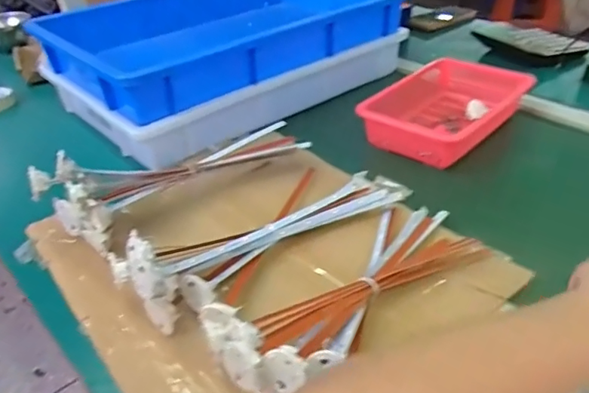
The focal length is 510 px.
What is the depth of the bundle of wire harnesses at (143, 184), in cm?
62.6
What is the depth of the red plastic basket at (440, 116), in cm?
77.4
